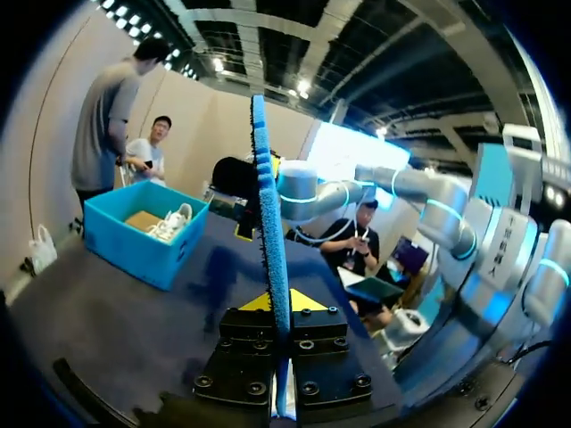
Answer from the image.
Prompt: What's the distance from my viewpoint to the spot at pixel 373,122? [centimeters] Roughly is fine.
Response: Estimated at 517 cm.

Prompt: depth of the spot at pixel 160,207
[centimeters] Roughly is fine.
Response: Looks like 65 cm.

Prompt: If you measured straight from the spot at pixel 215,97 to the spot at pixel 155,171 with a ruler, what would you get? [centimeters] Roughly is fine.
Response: Looks like 144 cm.

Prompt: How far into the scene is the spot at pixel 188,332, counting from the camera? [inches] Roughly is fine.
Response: Close to 12 in.

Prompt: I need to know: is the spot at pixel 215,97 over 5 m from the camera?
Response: No

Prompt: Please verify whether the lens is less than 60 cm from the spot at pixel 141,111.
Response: No

